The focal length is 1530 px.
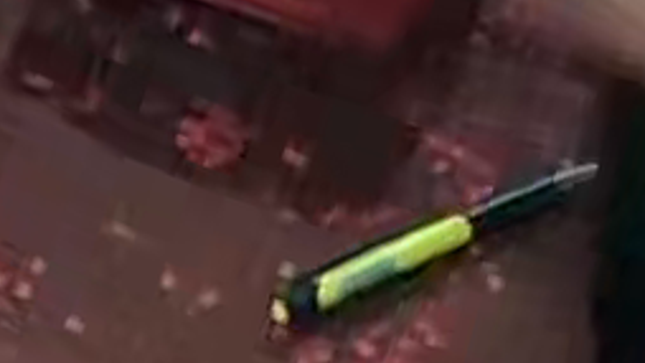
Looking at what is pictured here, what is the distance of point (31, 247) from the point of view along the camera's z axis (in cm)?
49.9

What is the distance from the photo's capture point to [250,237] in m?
0.52

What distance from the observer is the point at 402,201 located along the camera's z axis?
549 millimetres

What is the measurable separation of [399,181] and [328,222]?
0.03 meters

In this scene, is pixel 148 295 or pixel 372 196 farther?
pixel 372 196

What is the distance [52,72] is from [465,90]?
0.511 ft

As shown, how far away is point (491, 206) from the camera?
1.757ft

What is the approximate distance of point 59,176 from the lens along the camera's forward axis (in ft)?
1.69

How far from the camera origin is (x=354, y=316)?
0.50 m

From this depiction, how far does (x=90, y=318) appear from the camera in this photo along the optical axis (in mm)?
490

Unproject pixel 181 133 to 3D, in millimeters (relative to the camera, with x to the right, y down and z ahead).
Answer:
(-50, -17, 545)

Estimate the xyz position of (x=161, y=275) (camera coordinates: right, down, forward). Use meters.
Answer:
(-0.053, 0.031, 0.502)

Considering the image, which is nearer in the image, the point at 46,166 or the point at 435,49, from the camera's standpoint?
the point at 46,166

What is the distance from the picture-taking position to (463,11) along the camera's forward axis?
1.849 feet

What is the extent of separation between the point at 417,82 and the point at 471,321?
4.49 inches

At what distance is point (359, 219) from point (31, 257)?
0.11 metres

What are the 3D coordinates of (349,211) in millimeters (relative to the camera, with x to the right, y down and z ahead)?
(9, 11, 535)

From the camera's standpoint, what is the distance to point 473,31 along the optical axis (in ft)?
1.87

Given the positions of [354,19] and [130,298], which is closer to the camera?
[130,298]

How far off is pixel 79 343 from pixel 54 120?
9.0 cm

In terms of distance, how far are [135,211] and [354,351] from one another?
88 mm
